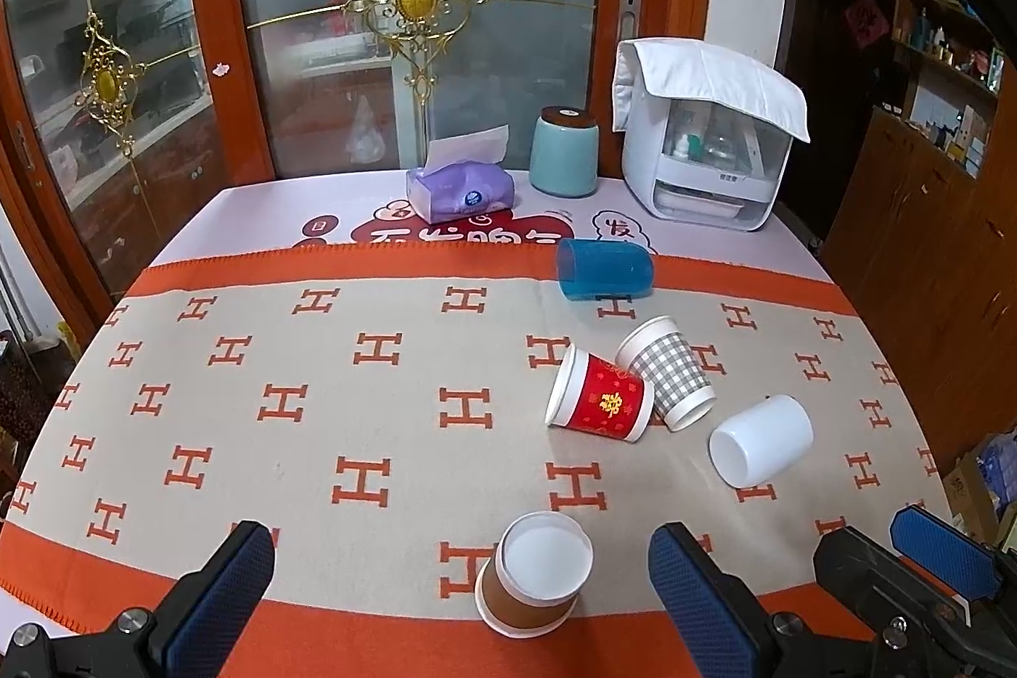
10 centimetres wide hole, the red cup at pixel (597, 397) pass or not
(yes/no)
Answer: yes
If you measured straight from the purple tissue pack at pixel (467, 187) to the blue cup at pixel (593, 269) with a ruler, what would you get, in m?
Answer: Roughly 0.239 metres in a straight line.
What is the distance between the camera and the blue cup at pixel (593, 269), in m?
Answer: I'd estimate 0.450 metres.
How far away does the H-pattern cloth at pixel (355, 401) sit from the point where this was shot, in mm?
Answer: Estimated at 403 millimetres.
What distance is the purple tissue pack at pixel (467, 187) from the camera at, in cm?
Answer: It's 57.5 centimetres away.
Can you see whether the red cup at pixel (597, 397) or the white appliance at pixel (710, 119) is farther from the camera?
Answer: The white appliance lies farther out.
